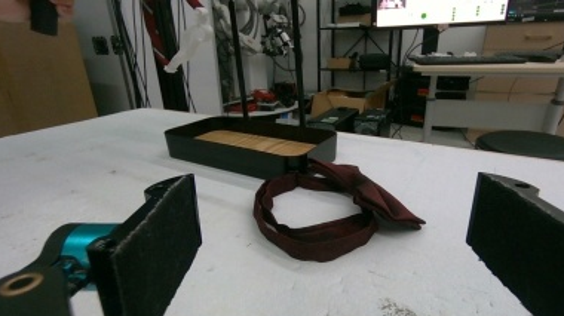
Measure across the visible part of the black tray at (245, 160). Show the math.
Physical span ≈ 20.1 cm
Edges: (164, 136), (332, 159)
Span in pixels = √((332 − 164)² + (159 − 136)²) = 170 px
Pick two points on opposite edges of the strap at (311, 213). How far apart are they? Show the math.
Physical span ≈ 9.5 cm
Edges: (261, 231), (381, 188)
Span in pixels = √((381 − 261)² + (231 − 188)²) = 127 px
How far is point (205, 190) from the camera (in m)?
0.31
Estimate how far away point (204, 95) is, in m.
2.50
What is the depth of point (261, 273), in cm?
19.8
